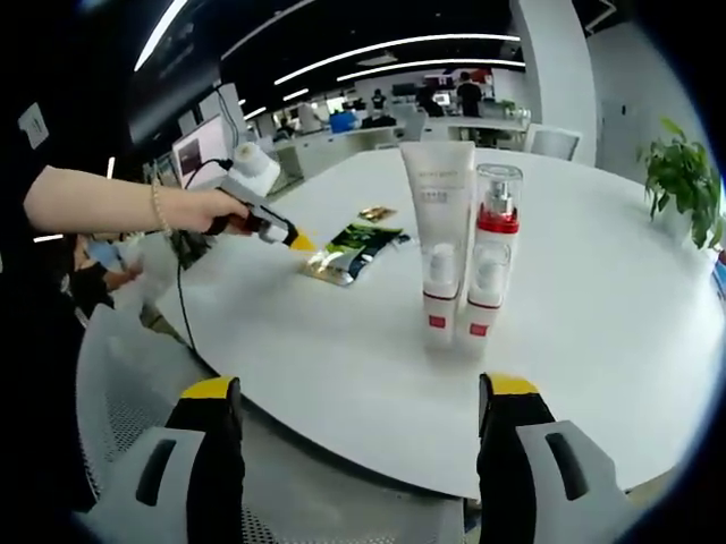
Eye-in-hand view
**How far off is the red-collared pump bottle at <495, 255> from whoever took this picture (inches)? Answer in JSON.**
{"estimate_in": 5.8}

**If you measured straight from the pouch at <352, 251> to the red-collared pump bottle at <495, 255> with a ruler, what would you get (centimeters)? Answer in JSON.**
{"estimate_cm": 28.6}

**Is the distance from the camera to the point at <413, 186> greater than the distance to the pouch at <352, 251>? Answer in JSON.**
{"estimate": false}

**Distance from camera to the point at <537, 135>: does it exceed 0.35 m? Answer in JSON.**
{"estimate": true}

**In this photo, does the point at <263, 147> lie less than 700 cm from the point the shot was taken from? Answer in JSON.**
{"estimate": true}

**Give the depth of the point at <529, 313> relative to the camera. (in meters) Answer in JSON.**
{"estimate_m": 0.233}

